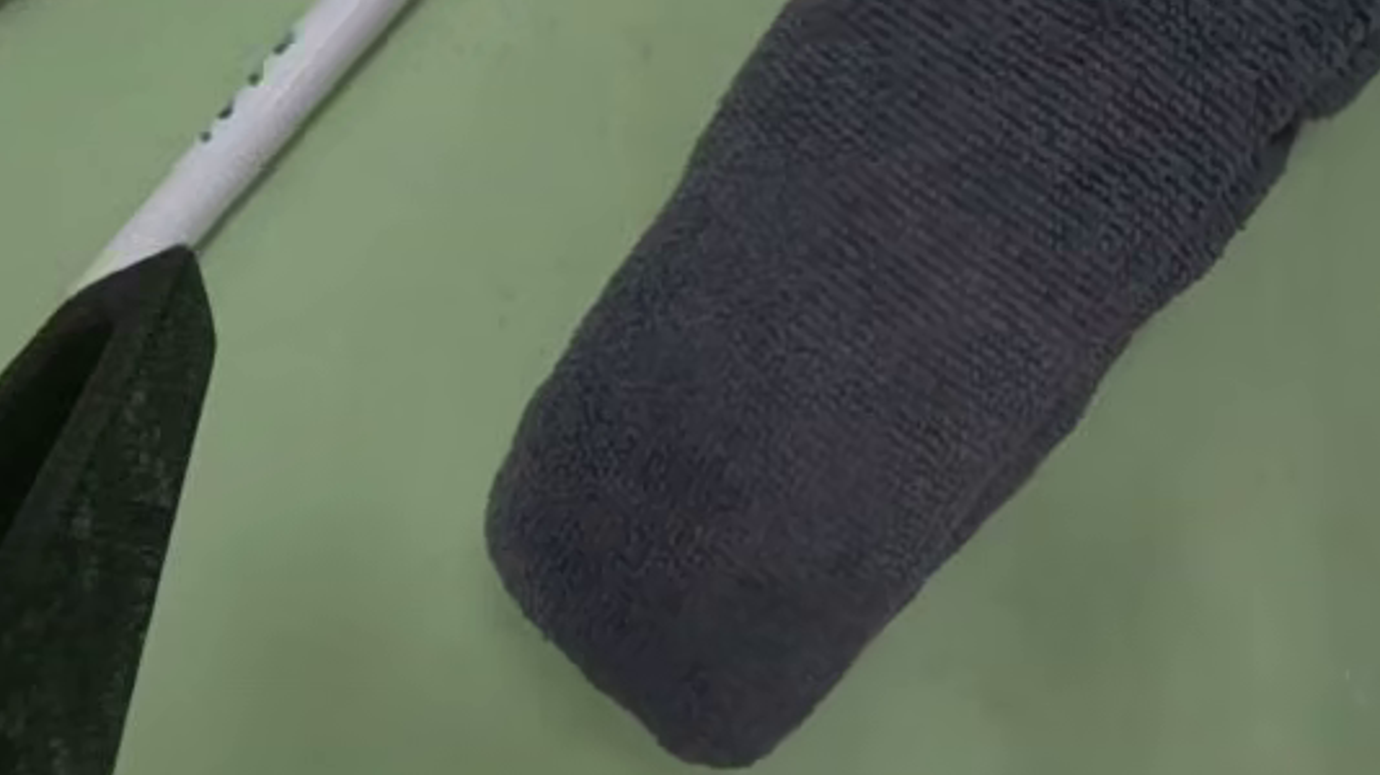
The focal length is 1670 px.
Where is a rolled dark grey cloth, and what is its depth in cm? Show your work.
Location: (952, 200)
Edge pixels: (709, 125), (1105, 373)
Apparent size = sqrt((1105 - 709)**2 + (373 - 125)**2) = 467 px
True size ~ 5.2 cm
Depth = focal length * true size / apparent size = 1670 * 5.2 / 467 = 18.6 cm
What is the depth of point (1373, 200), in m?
0.205
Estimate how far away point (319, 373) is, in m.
0.236
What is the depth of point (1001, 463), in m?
0.176
